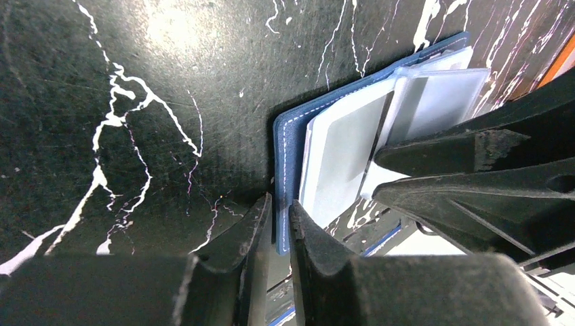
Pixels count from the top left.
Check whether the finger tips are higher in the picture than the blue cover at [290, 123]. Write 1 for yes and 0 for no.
0.

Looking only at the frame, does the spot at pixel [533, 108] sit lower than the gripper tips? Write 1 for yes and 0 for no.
0.

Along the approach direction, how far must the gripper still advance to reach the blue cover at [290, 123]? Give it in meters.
0.008 m or so.

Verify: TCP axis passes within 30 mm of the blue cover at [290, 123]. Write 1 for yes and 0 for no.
0

